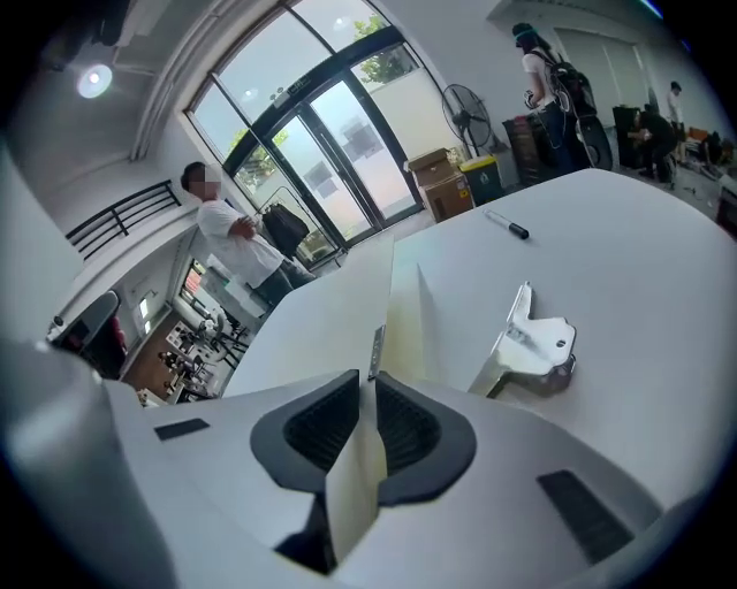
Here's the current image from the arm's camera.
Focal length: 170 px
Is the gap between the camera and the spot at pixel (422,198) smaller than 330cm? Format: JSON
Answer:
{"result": true}
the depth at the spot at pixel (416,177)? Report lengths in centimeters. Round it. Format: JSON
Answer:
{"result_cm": 190}
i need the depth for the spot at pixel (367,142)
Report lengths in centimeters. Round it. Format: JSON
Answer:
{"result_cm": 199}
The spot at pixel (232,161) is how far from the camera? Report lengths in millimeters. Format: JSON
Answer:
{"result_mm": 2088}
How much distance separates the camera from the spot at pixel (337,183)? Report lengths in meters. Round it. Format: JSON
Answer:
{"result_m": 2.40}
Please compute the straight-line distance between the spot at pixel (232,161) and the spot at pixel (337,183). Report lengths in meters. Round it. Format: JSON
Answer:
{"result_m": 1.95}
